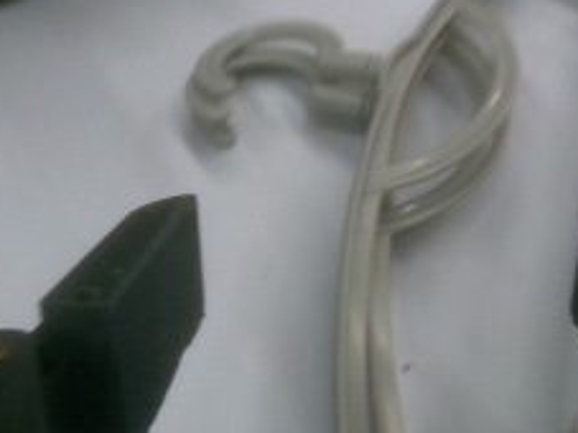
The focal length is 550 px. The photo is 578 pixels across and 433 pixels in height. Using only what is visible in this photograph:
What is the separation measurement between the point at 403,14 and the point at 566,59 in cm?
8.5

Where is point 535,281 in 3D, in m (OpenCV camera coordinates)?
(0.090, 0.024, 0.195)

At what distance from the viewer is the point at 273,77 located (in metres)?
0.259

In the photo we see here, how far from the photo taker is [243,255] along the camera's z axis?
0.207 m

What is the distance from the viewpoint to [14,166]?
0.776ft

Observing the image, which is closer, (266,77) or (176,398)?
(176,398)

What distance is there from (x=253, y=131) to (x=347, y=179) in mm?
48

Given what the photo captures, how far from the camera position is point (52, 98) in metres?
0.258

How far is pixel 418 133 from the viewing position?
0.236 meters

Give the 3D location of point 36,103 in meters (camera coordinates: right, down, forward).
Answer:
(-0.113, -0.051, 0.257)

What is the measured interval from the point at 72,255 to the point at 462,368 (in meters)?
0.144

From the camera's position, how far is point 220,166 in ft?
0.758

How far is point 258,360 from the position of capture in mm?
186

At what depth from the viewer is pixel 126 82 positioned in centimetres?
26.2

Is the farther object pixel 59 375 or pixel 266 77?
pixel 266 77

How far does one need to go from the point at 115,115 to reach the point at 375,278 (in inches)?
5.47

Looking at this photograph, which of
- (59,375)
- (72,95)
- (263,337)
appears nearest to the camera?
(59,375)

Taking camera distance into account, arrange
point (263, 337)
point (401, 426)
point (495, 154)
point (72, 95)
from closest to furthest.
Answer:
1. point (401, 426)
2. point (263, 337)
3. point (495, 154)
4. point (72, 95)

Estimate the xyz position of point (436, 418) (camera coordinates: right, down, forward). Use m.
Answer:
(0.047, 0.063, 0.172)

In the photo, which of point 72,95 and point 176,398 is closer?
point 176,398

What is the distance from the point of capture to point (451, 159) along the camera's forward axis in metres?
0.198

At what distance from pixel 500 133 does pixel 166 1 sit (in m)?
0.187

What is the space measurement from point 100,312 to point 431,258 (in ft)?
0.505
